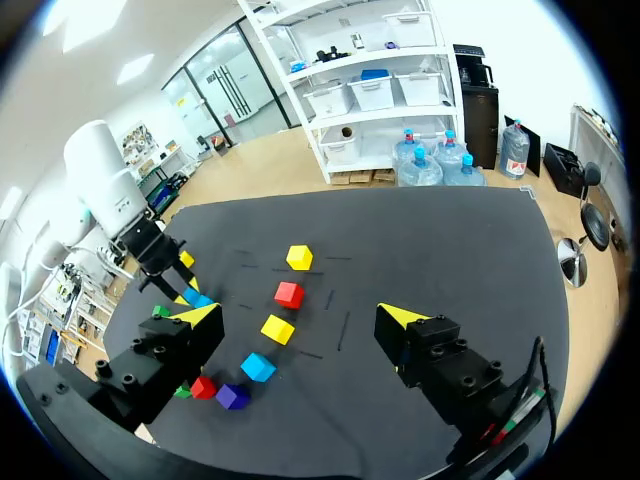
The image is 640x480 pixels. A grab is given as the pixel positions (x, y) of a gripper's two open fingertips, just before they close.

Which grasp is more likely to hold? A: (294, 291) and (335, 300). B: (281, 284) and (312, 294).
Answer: B

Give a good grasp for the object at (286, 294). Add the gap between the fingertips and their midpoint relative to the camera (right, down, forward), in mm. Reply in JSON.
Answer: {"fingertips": [[275, 291], [313, 300]], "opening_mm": 72, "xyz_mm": [-20, 99, 320]}

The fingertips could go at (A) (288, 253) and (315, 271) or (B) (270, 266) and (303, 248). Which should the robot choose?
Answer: A

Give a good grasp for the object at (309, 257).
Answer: [[285, 273], [320, 253]]

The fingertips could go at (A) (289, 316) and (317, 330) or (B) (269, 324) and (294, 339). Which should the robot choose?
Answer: B

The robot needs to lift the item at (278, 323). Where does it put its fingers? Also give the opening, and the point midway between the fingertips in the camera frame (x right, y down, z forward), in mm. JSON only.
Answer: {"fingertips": [[259, 343], [305, 320]], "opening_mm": 80, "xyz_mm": [-35, 147, 283]}

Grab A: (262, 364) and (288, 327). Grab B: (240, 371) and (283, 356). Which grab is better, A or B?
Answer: B

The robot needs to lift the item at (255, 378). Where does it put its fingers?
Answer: [[250, 386], [276, 351]]

